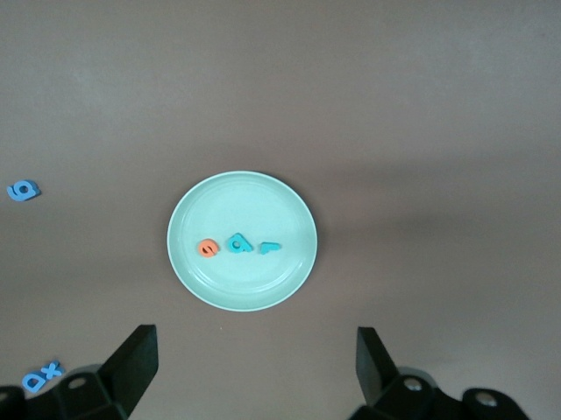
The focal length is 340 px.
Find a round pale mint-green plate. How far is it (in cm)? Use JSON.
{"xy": [252, 205], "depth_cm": 45.8}
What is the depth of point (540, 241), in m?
0.50
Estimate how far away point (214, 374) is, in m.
0.53
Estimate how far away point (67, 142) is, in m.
0.43
